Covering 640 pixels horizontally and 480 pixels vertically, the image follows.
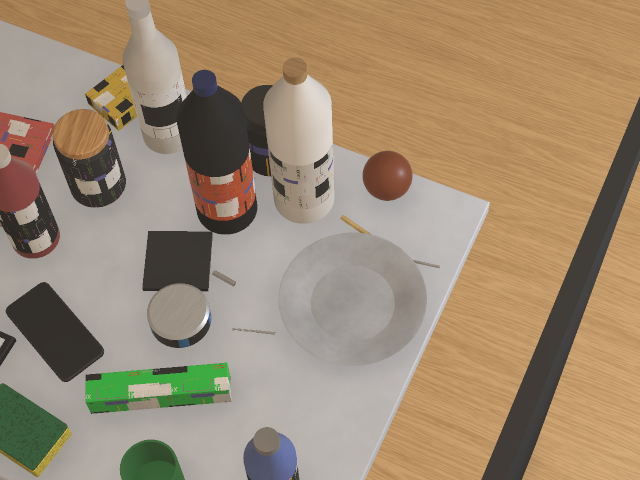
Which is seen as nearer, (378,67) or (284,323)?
(284,323)

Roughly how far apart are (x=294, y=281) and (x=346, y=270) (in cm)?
7.6

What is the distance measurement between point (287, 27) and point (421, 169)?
0.517m

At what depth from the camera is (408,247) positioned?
176.3cm

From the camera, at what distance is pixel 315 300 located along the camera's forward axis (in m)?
1.722

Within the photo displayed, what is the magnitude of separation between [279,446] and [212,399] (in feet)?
0.766

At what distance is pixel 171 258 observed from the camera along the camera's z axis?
1756 millimetres

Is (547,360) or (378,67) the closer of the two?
(547,360)

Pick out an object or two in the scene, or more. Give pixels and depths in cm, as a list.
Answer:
- phone [55, 331]: 170.5 cm
- bottle [153, 79]: 169.0 cm

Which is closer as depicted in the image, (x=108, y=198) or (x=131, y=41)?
(x=131, y=41)

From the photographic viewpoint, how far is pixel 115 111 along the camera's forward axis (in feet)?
6.092

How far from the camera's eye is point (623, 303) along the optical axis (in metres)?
2.656

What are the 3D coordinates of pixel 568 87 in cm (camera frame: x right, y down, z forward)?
(58.4, -35.8, 293.2)

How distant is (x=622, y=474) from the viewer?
2474 millimetres

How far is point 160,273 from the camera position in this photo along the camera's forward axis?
1.745 meters

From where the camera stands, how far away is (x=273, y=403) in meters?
1.655

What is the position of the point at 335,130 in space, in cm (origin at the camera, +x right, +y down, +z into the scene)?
(3.6, -25.4, 289.0)

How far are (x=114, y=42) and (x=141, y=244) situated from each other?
4.486 feet
